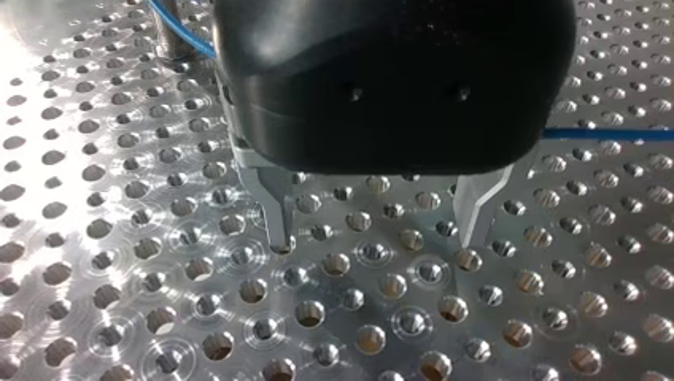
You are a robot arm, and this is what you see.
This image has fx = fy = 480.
Input: From the camera, how far is the post at (x=170, y=30) (mm)?
Output: 223 mm
Input: How far does the spot at (x=221, y=275) lie from the point of view of this shot (mm)?
Output: 159 mm
Input: Identify whichever of the spot at (x=110, y=111) and the spot at (x=288, y=230) lies farther from the camera.
Output: the spot at (x=110, y=111)
